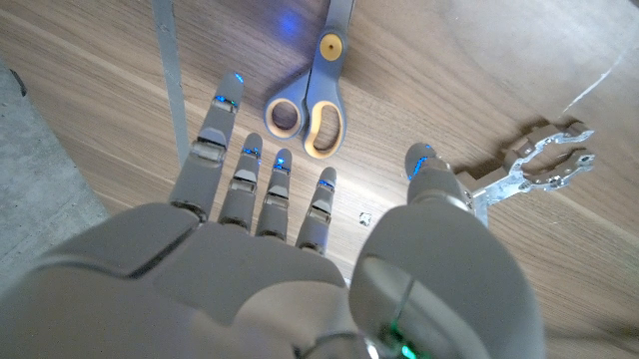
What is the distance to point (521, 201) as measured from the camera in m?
0.242

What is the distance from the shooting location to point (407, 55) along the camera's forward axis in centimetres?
17.1

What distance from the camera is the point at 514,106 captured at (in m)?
0.178

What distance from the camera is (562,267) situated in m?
0.304

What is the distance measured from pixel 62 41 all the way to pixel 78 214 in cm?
40.6

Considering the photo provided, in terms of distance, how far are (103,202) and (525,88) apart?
765 mm

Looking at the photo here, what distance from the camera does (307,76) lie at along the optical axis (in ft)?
0.629

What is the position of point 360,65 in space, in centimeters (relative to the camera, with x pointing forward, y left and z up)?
(18.4, -3.8, 9.2)

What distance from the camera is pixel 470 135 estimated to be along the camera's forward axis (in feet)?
0.669

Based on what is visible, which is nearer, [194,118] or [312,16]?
[312,16]

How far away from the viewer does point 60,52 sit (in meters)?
0.245

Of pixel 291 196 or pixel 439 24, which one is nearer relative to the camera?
pixel 439 24

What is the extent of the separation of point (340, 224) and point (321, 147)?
0.512 ft

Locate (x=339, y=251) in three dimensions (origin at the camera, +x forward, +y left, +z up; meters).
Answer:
(0.435, -0.049, -0.122)

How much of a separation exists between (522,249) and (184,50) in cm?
45.9

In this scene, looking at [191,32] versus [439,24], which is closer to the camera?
[439,24]

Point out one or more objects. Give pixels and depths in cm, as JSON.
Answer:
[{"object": "metal gear", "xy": [516, 178], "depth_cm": 20.0}, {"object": "scissors", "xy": [319, 95], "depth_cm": 19.6}]

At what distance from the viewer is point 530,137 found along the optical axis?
0.185m
